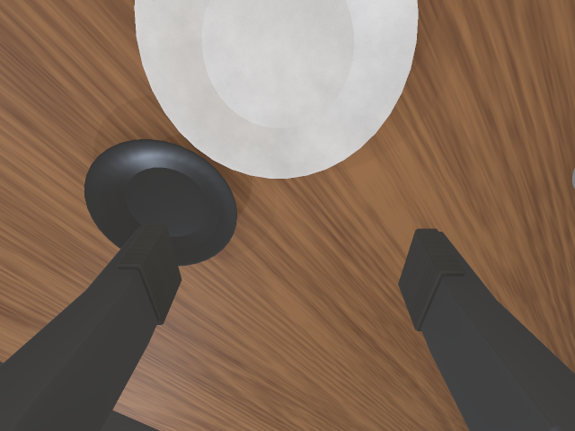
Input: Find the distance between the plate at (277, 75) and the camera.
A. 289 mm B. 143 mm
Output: A. 289 mm
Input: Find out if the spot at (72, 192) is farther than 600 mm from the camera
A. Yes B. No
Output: B. No
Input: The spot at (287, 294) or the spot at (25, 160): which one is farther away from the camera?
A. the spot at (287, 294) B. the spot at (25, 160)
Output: A. the spot at (287, 294)
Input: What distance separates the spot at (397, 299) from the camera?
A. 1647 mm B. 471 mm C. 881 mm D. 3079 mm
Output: B. 471 mm
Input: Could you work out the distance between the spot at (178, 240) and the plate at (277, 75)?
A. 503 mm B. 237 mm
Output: B. 237 mm
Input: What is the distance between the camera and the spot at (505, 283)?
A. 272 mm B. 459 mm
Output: B. 459 mm
